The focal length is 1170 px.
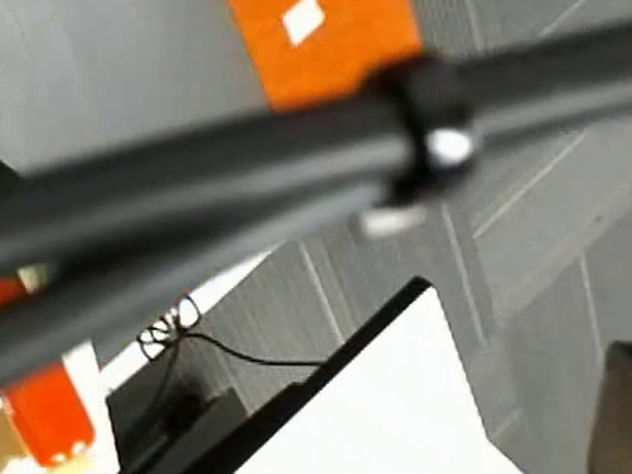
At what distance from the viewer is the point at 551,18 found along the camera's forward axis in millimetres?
2159

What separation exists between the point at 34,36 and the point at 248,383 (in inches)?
58.13

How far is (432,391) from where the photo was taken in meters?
1.105

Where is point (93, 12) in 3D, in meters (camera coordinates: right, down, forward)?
(-0.109, -0.111, 0.572)

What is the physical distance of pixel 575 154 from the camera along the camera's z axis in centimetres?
243.2

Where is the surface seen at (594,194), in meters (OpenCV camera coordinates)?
(0.539, -0.084, 2.543)

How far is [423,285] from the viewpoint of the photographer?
105.9 cm

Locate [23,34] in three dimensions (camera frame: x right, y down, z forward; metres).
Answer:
(-0.139, -0.097, 0.548)

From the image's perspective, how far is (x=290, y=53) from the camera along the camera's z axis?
1.784m

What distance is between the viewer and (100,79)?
0.591 m

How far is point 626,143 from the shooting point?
2.538 meters

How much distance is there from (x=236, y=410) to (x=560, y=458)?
1.313 meters

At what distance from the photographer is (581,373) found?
2.855 metres

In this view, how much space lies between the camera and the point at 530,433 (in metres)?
2.821
